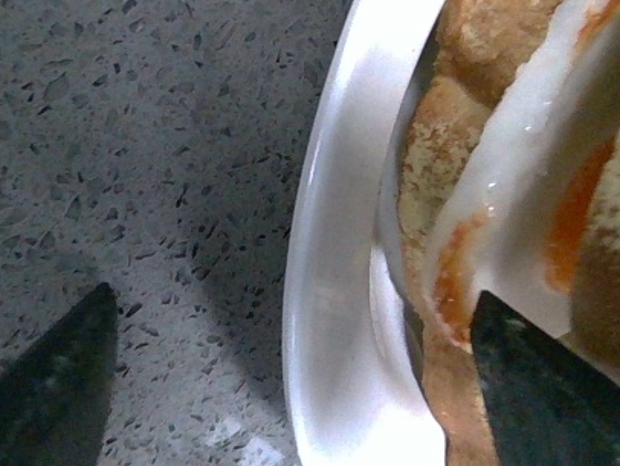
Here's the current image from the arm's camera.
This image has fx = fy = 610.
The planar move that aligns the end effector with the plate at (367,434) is two centimetres right and three centimetres down.
